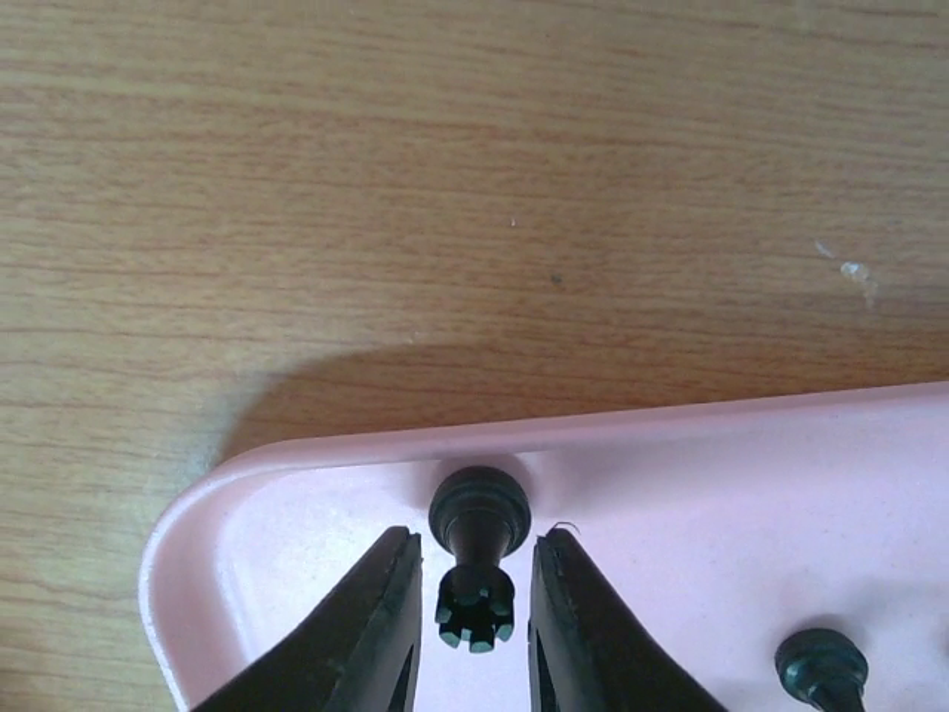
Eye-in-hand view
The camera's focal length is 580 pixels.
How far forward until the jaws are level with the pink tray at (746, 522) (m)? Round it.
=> ~0.01 meters.
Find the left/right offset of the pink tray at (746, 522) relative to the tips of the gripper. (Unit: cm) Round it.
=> Right by 5 centimeters.
